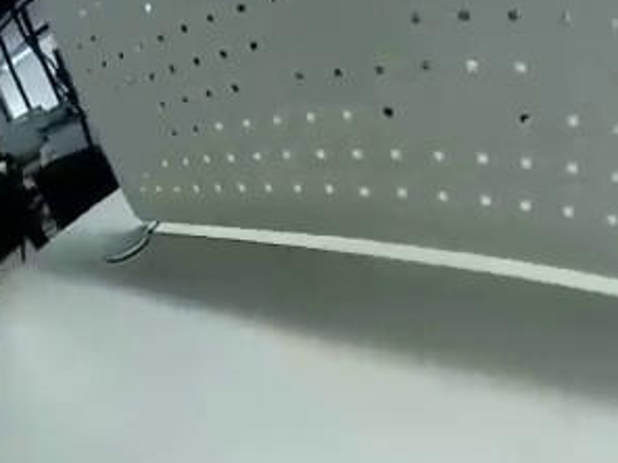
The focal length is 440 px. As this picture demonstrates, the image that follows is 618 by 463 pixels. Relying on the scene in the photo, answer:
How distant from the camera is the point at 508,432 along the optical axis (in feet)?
0.553

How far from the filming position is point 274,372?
23.4cm

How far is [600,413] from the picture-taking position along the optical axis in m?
0.161

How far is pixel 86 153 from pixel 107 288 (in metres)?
2.312

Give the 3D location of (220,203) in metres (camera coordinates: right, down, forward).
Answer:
(-0.073, -0.024, 0.364)

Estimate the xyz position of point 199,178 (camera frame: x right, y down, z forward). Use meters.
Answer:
(-0.090, -0.046, 0.359)

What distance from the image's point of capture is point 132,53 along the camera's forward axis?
1.020ft

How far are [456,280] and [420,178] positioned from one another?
0.220 feet

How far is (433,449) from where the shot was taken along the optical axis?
0.564 ft

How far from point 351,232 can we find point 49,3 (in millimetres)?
342

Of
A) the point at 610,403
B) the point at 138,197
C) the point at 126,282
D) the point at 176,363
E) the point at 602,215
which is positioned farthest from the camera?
the point at 138,197

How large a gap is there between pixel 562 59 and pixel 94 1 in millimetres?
327

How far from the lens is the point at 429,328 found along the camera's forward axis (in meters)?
0.237

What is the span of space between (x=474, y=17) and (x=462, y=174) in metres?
0.090

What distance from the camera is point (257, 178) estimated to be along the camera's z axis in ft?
1.072

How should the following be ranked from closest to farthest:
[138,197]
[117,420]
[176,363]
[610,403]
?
[610,403]
[117,420]
[176,363]
[138,197]

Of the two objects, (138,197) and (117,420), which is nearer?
(117,420)

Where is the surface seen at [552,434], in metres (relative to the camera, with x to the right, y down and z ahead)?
(0.112, 0.084, 0.161)

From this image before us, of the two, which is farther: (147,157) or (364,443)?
(147,157)

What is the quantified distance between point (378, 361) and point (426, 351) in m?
0.027

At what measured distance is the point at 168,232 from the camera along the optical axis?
1.403 feet

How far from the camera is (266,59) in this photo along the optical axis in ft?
0.861

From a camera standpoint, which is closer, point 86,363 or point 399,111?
point 399,111
